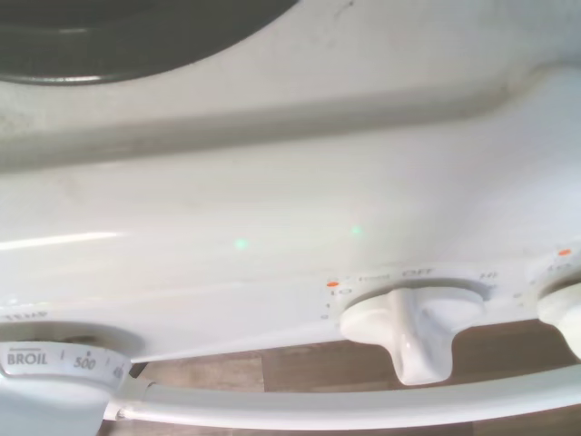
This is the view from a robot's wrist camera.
How far apart, point to point, are the spot at (426, 117) and the larger oven dial seen at (54, 367) (centimetres)? Return JSON. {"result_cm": 13.3}
How far apart, point to point, are the spot at (66, 290) and the spot at (252, 392) (centimetres)? Return JSON. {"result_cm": 16.1}
How far apart, point to point, are the spot at (62, 344) and the spot at (223, 73) (centimetres)? Return JSON. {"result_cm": 9.8}
How far apart, point to point, are the spot at (272, 24) and the spot at (300, 160) (centimetres)? Return JSON. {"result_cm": 3.9}
Estimate depth: the spot at (300, 160). In centimetres, please. Return JSON. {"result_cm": 13.2}
Please verify whether the lens is less than 7.2 cm from the larger oven dial seen at (54, 367). Return JSON. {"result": false}
what depth is the spot at (62, 344) at
In centimetres, please. Return JSON. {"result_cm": 17.0}
